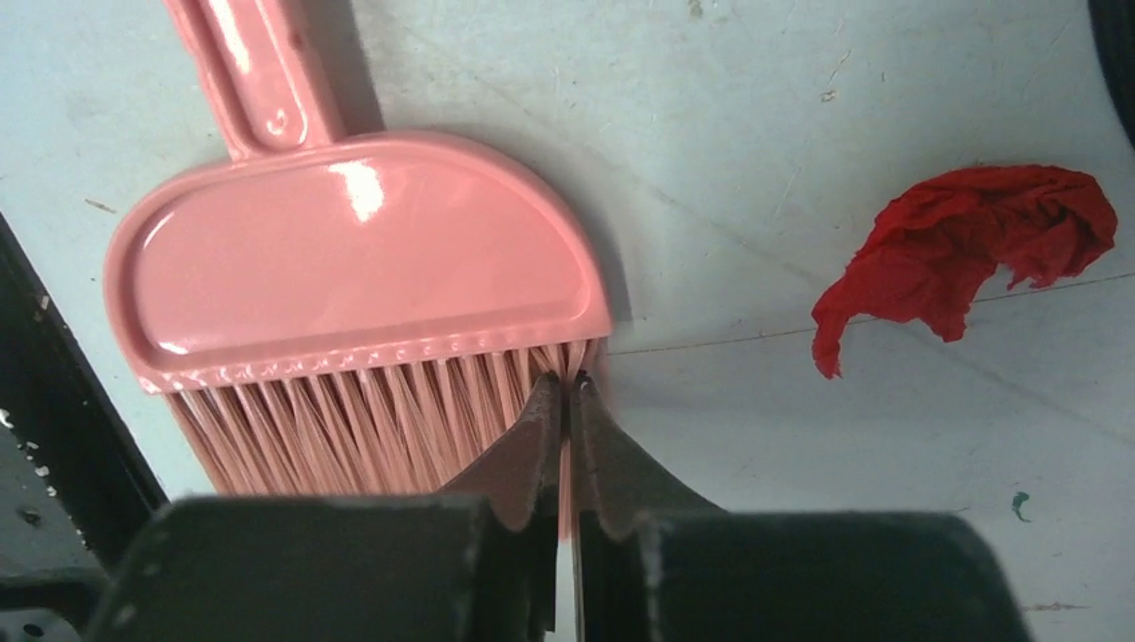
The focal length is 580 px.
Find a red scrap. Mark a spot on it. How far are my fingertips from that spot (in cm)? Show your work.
Where the fingertips would meet: at (565, 386), depth ≈ 14.9 cm
Red scrap: at (1023, 217), depth ≈ 11.2 cm
Forward = object depth - fingertip depth = 11.2 - 14.9 = -3.7 cm
Right of the fingertips ≈ 9.0 cm
Down from the fingertips ≈ -3.7 cm
Distance = √(forward² + right² + down²) = √((-3.7)² + 9.0² + (-3.7)²) = 10.4 cm
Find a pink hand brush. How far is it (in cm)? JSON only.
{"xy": [352, 293], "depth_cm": 13.8}
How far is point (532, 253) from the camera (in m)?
0.132
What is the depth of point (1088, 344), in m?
0.141
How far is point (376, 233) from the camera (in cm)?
13.1
